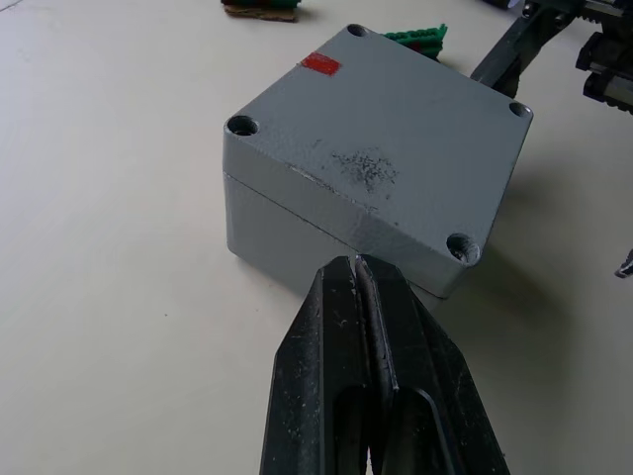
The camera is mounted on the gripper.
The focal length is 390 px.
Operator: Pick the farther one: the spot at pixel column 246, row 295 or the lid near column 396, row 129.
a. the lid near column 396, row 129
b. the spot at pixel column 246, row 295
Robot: b
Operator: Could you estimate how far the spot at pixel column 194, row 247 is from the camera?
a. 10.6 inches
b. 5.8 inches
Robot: b
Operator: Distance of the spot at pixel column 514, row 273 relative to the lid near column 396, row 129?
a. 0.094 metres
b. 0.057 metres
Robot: a
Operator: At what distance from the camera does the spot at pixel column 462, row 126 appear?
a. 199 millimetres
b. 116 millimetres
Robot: b
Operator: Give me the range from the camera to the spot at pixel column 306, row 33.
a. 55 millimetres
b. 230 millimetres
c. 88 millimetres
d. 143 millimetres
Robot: b
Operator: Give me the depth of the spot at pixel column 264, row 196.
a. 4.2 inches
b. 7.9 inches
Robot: a
